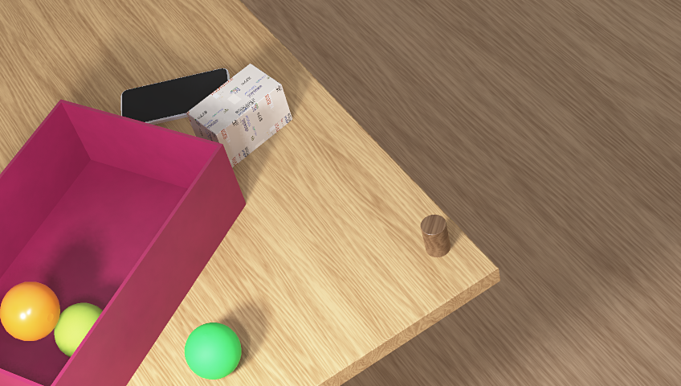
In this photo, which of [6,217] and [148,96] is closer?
[6,217]

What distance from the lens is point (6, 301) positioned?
58.71 inches

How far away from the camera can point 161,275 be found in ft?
5.034

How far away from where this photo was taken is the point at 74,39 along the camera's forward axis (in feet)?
6.417

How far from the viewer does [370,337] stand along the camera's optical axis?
1504 mm

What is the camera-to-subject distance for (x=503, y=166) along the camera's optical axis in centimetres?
252.3

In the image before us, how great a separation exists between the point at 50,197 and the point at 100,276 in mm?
154

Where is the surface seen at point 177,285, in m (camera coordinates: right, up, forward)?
(-0.202, -0.115, 1.571)

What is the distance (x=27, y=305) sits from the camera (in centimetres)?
148.1

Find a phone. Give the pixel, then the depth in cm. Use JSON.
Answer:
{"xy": [170, 96], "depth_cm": 182.1}

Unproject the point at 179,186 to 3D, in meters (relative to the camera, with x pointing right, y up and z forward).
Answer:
(-0.217, 0.009, 1.713)

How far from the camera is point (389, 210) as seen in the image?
162.2 cm

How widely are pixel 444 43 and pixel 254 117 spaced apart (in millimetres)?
1152

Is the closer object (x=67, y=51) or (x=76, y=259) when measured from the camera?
(x=76, y=259)

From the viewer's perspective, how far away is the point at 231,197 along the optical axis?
163.6 centimetres

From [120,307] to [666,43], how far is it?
1.569 meters

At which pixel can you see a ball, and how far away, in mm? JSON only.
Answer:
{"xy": [213, 351], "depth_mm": 1460}

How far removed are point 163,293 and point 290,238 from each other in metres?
0.181

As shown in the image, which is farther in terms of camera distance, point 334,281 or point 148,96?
point 148,96
